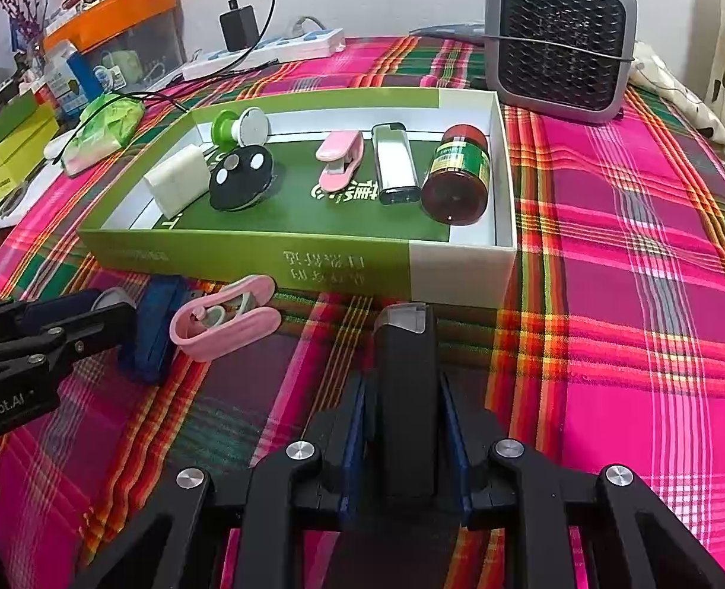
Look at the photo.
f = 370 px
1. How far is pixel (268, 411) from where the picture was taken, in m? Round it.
0.13 metres
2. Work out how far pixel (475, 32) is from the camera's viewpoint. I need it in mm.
363 millimetres
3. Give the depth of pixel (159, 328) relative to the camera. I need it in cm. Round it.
14 centimetres
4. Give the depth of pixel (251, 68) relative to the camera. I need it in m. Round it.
0.42 metres
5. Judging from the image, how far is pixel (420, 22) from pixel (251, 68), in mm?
303 millimetres
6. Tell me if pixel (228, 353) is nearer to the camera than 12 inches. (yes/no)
yes
